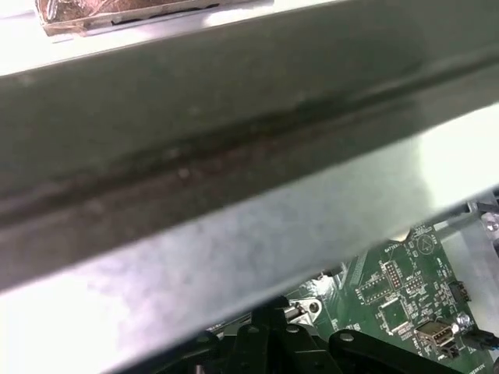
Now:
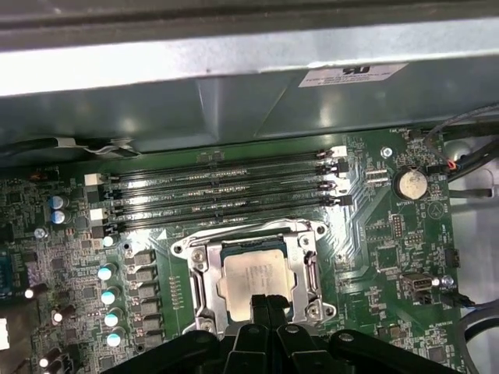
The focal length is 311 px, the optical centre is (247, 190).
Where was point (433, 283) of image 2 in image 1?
[454, 330]
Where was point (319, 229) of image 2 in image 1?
[312, 307]
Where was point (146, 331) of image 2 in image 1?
out of view
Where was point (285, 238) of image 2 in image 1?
hidden
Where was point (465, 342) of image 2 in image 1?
out of view
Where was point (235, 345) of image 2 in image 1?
on the gripper
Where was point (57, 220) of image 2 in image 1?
out of view
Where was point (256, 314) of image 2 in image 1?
on the gripper
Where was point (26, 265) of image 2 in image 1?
out of view
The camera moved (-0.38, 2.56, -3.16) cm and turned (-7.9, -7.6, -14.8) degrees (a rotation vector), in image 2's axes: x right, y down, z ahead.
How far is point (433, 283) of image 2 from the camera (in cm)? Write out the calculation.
In image 1: (454, 330)
Lens distortion: small
With the camera's turn undone = (454, 330) rotated by (7.9, 7.6, 14.8) degrees = (462, 345)
Disparity in y = 345 − 283 = 62 px
Pixels from centre = 345 − 190 = 155 px
Depth = (focal length × move down − pixels from centre × move ahead) ÷ disparity = (311 × 2.56 − 155 × (-3.16)) ÷ 62 = (796.16 − (-489.8)) ÷ 62 = 1285.96 ÷ 62 = 20.7 cm
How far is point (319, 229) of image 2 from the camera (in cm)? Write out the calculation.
In image 1: (312, 307)
Lens distortion: small
With the camera's turn undone = (312, 307) rotated by (7.9, 7.6, 14.8) degrees = (325, 281)
Disparity in y = 281 − 229 = 52 px
Pixels from centre = 281 − 190 = 91 px
Depth = (focal length × move down − pixels from centre × move ahead) ÷ disparity = (311 × 2.56 − 91 × (-3.16)) ÷ 52 = (796.16 − (-287.56)) ÷ 52 = 1083.72 ÷ 52 = 20.8 cm
